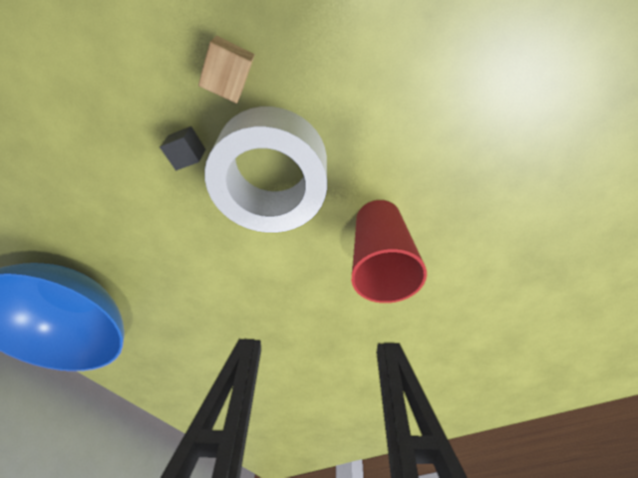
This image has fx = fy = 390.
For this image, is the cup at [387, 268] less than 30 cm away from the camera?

no

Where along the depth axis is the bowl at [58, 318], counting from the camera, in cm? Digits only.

56.4

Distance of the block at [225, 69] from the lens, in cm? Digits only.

33.0

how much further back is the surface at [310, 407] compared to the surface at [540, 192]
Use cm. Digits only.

29.9

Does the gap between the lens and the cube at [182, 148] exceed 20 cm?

yes

